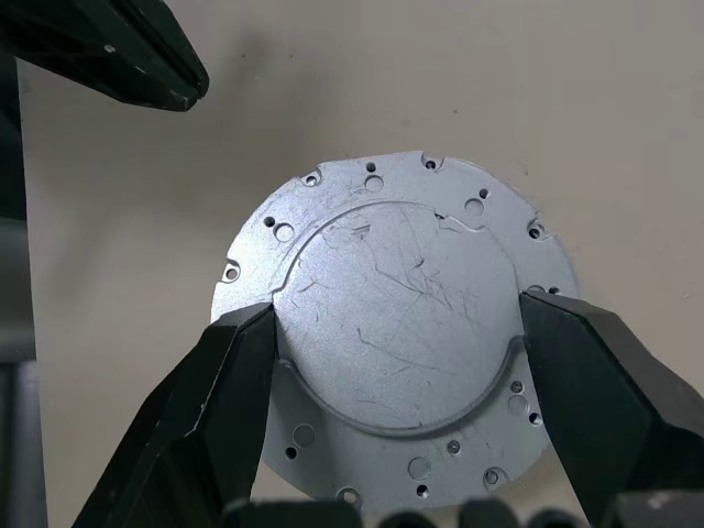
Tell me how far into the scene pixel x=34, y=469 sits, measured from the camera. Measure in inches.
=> About 5.4 inches.
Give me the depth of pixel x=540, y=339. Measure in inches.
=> About 3.5 inches.
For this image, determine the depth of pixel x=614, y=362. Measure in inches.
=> About 2.6 inches.
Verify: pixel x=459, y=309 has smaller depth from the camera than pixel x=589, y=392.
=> No.
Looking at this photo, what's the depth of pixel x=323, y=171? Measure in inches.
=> About 4.2 inches.
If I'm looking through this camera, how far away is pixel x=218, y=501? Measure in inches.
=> About 2.5 inches.
